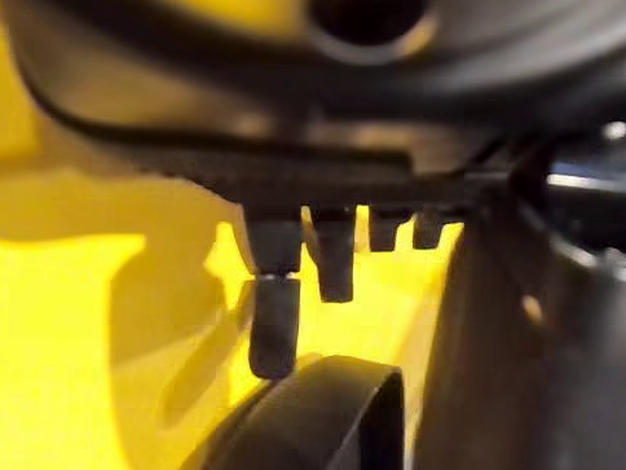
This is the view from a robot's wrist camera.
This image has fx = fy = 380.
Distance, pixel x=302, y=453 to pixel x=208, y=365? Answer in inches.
Around 1.7in, point to point.

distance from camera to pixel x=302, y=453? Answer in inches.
Maybe 4.8in.

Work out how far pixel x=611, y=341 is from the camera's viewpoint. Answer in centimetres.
Maybe 4.0cm.

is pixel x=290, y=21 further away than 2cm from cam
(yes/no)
yes

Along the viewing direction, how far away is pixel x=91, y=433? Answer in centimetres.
Roughly 9.4cm from the viewpoint.

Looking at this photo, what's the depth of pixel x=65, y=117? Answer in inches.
Depth: 2.2in.

